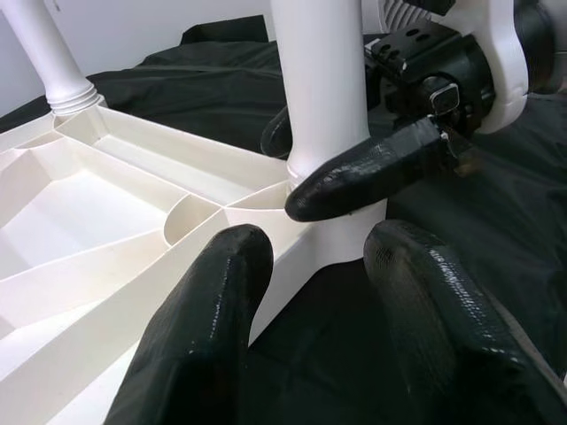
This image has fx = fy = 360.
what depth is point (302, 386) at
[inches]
6.1 inches.

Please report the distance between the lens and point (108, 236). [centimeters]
24.5 centimeters.

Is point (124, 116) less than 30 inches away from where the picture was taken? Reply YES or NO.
YES.

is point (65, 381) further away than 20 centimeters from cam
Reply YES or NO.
NO.

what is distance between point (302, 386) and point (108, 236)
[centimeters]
16.8 centimeters.

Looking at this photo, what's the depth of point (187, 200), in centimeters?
21.0 centimeters.

